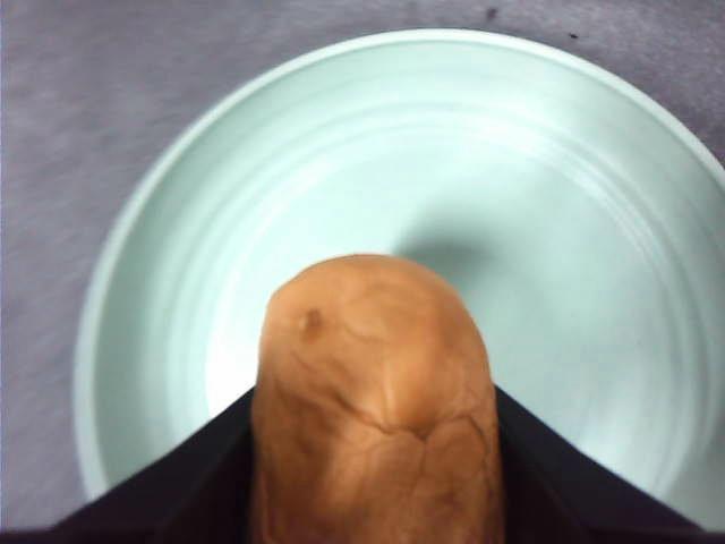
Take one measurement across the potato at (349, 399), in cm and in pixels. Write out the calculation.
Actual span ~ 4.3 cm
Edge pixels: (254, 399), (494, 399)
Span in the image = 494 - 254 = 240 px
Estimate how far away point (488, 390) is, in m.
0.09
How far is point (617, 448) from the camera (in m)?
0.15
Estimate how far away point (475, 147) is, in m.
0.16
